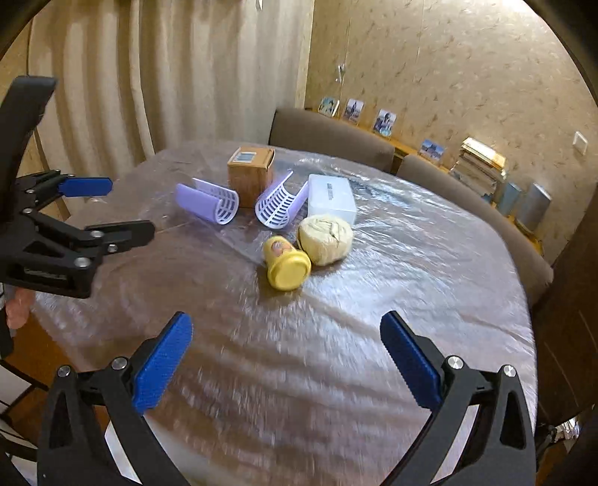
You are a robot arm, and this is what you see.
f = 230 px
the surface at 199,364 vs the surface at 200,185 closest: The surface at 199,364.
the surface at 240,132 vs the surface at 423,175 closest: The surface at 423,175.
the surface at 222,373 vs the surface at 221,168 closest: The surface at 222,373.
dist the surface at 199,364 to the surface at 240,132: 153 cm.
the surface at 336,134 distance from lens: 114 cm.
